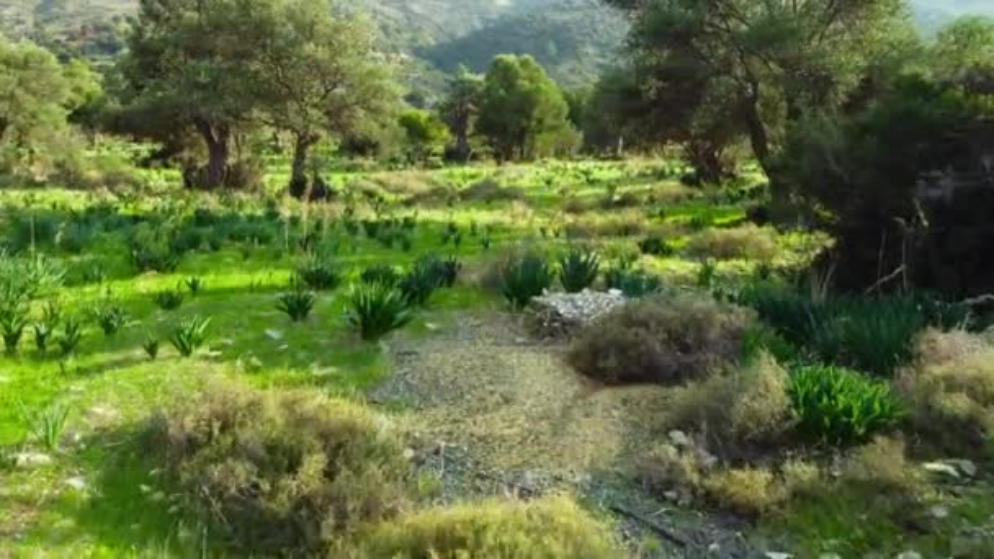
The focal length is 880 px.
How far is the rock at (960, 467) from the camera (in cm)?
543.2
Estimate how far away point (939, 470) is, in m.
5.33
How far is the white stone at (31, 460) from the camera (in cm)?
516.8
